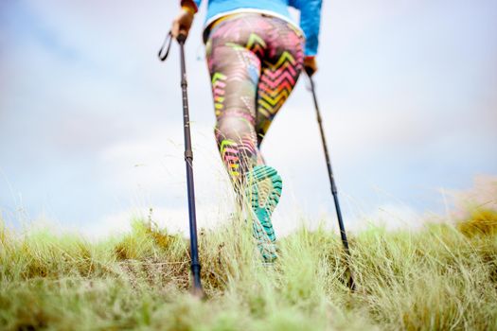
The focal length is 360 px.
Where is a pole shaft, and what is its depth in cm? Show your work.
Pixel: (190, 174)
Edge pixels: (181, 40), (200, 289)
Size in pixels = √((200 - 181)² + (289 - 40)²) = 250 px
Actual size ≈ 96.1 cm
Distance = focal length · actual size / size in pixels = 360 · 96.1 / 250 = 138.4 cm
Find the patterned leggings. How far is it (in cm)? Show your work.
Pixel: (250, 83)
Edge pixels: (237, 189), (261, 15)
Size in pixels = √((261 - 237)² + (189 - 15)²) = 176 px
Actual size ≈ 78.1 cm
Distance = focal length · actual size / size in pixels = 360 · 78.1 / 176 = 159.7 cm
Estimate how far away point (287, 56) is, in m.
1.694
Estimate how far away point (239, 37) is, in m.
1.600
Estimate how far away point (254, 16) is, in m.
1.644
